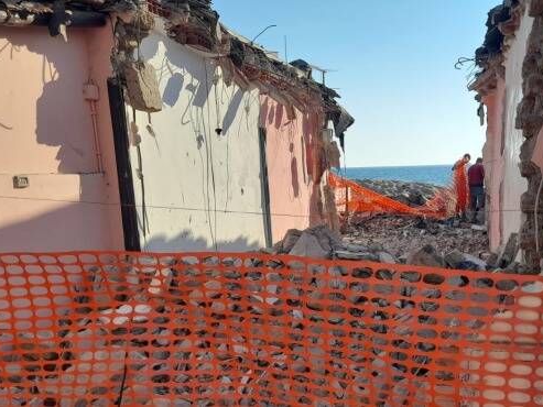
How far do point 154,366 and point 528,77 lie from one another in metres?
4.46

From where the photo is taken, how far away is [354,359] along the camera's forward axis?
337 centimetres

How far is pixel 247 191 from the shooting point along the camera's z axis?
907 centimetres

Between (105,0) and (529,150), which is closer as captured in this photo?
(529,150)

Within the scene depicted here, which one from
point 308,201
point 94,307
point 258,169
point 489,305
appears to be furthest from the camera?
point 308,201

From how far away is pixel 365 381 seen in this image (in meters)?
3.04

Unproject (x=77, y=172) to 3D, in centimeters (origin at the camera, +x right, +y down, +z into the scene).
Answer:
(-228, -37, 527)

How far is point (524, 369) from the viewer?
2.38 meters

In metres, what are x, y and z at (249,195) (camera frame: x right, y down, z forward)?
(-0.46, -0.18, 9.20)

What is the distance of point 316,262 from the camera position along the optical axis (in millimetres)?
2405

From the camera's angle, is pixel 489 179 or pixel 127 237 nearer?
pixel 127 237

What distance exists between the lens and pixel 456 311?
3.38 m

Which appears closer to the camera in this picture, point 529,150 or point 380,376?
point 380,376

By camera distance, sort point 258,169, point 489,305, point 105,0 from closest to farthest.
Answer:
point 489,305 → point 105,0 → point 258,169

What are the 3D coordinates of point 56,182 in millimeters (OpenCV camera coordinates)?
(-2406, -242, 5042)

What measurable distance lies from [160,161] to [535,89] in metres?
4.70

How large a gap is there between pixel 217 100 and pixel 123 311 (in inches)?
184

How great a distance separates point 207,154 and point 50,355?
4314 millimetres

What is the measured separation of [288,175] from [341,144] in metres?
3.87

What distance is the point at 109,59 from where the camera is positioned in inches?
204

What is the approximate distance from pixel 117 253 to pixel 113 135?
9.86ft

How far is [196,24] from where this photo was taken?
251 inches

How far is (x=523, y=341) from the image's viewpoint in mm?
2240
